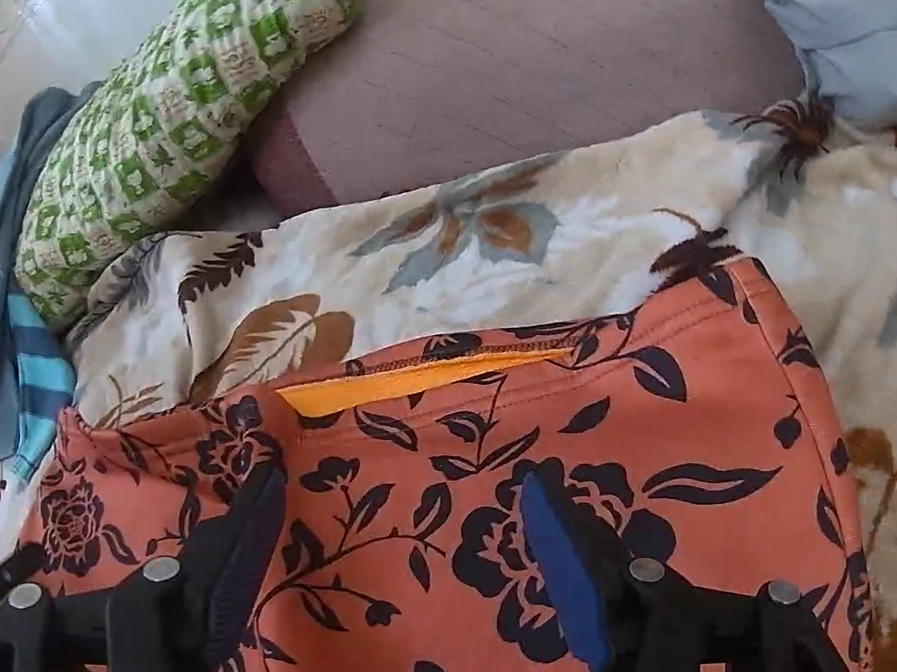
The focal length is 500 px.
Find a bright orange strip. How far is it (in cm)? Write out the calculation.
Position in the image: (423, 381)
Opposite edges: (288, 405), (570, 348)
Size in the image = sqrt((570 - 288)**2 + (405 - 348)**2) = 288 px
Real size ~ 14.4 cm
Depth = focal length * real size / size in the image = 500 * 14.4 / 288 = 25.0 cm
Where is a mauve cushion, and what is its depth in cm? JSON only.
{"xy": [512, 39], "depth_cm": 33.3}
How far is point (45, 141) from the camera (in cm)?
49.3
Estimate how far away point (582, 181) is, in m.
0.295
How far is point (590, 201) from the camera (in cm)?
28.9
